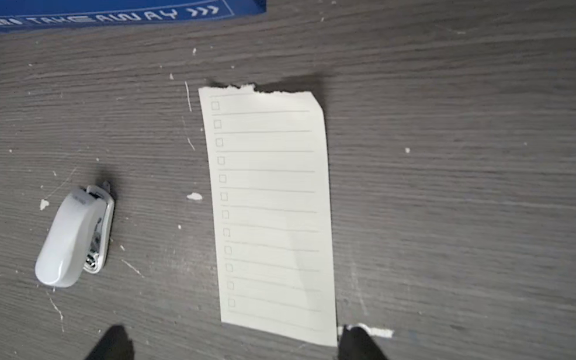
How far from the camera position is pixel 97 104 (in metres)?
0.247

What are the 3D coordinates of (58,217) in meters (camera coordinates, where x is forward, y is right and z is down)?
(0.235, -0.144, 0.021)

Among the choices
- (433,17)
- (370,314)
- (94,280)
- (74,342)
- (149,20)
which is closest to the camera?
(433,17)

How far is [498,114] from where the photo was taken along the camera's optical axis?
175mm

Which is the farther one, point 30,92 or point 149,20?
point 30,92

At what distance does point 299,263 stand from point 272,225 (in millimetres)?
24

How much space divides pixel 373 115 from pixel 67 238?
0.190m

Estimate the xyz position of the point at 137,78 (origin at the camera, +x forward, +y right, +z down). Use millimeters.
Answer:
(232, -95, -59)

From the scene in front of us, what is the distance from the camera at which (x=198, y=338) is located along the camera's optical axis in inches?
10.24

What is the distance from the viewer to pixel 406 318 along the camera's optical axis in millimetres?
210

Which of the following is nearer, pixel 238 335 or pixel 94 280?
pixel 238 335

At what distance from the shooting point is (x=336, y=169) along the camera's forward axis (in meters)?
0.204

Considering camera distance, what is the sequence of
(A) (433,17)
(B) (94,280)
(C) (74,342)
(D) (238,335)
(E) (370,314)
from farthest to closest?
(C) (74,342), (B) (94,280), (D) (238,335), (E) (370,314), (A) (433,17)

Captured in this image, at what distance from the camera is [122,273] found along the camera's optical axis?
0.272m

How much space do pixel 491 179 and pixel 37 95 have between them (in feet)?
0.949

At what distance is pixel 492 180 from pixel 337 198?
6.9cm

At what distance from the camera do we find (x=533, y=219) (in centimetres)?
18.1

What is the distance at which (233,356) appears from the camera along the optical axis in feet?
0.833

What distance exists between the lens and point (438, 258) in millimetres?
198

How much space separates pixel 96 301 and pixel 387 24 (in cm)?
26.1

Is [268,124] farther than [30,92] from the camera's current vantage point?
No

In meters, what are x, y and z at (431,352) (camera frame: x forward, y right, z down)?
(0.210, 0.067, 0.075)

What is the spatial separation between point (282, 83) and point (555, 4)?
4.62 inches
